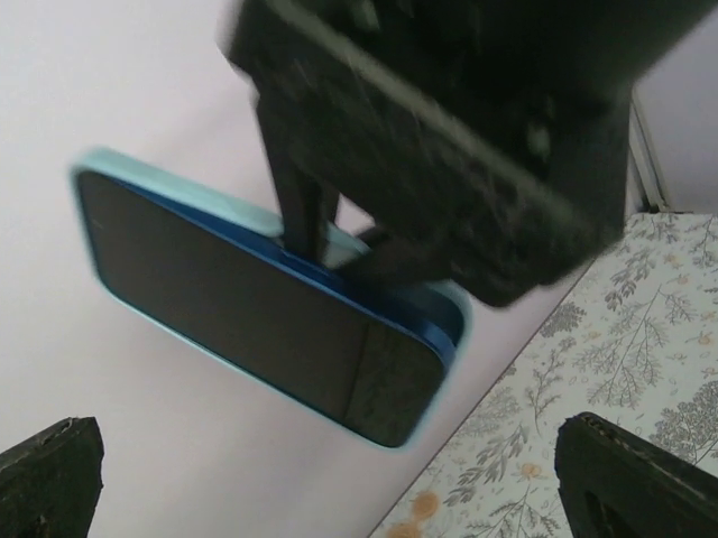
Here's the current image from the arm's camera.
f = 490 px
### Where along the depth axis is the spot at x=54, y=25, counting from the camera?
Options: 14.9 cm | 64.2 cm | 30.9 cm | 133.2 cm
30.9 cm

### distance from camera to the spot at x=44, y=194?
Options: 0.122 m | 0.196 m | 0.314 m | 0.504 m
0.314 m

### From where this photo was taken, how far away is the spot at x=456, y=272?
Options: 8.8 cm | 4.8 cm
8.8 cm

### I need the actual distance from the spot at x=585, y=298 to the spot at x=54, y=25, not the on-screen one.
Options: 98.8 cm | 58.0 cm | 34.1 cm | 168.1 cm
58.0 cm

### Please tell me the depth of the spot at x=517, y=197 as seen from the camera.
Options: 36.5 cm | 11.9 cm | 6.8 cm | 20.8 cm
6.8 cm

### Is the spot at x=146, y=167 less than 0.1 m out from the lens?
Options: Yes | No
No

